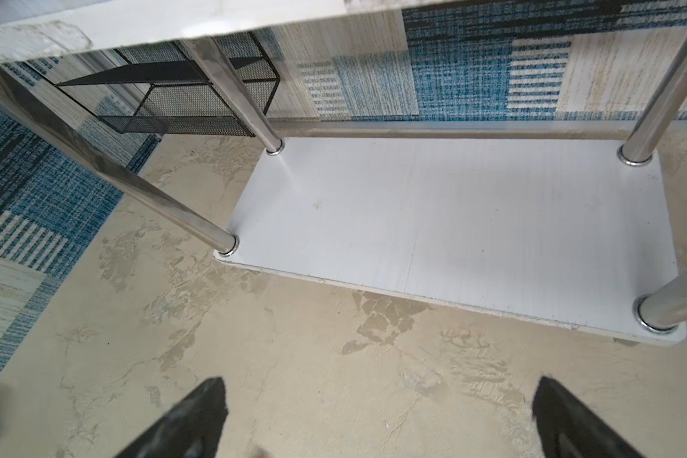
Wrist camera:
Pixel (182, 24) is 0.27m above the shelf.
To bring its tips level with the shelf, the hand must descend 0.21m.
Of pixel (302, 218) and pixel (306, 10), pixel (302, 218) is lower.
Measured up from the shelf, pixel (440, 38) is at 0.05m.
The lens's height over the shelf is 0.31m.
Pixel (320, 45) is 0.05m above the shelf.
